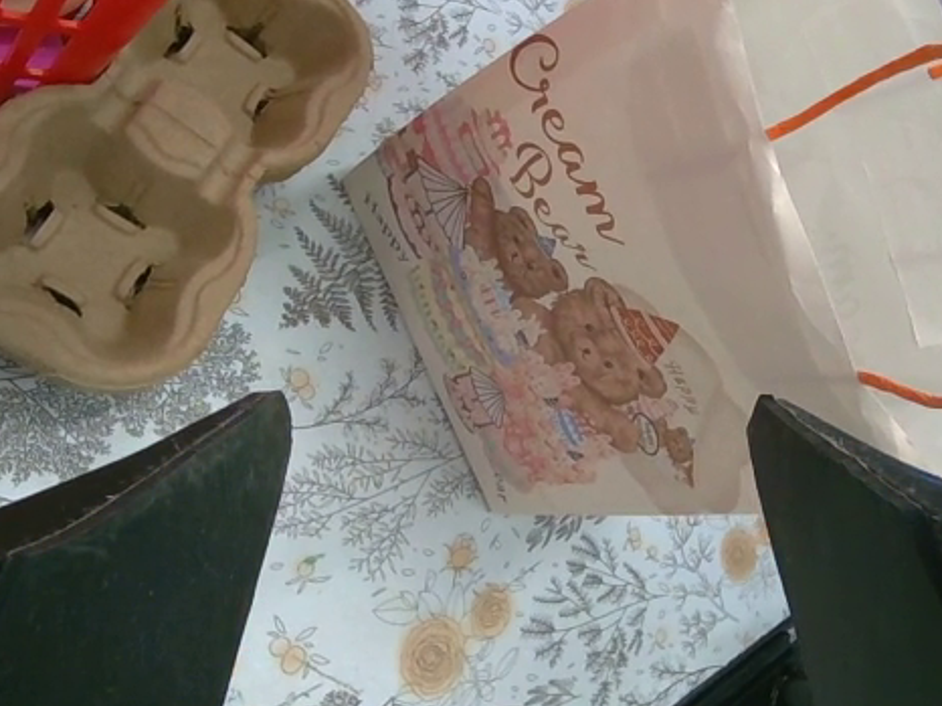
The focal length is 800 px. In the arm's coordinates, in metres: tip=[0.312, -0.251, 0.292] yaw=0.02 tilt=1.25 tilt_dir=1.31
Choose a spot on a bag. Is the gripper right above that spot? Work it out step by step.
Bag: pixel (631, 235)
Going straight down, the gripper lands at: (147, 485)
Gap right in the picture ≈ 0.102 m
Gap up in the picture ≈ 0.081 m
Picture right, in the arm's axes = (cos(yaw), sin(yaw)) = (cos(0.02), sin(0.02)) = (1.000, 0.020)
Picture up, in the arm's axes = (-sin(yaw), cos(yaw)) = (-0.020, 1.000)
Move = gap right × picture right + gap up × picture up = 0.102 × (1.000, 0.020) + 0.081 × (-0.020, 1.000) = (0.100, 0.083) m
Target = tip + move = (0.312, -0.251) + (0.100, 0.083) = (0.412, -0.168) m
Distance to move = √(0.100² + 0.083²) = 0.130 m
Lined up (within 0.02 m)? 0.130 ≥ 0.02, so no
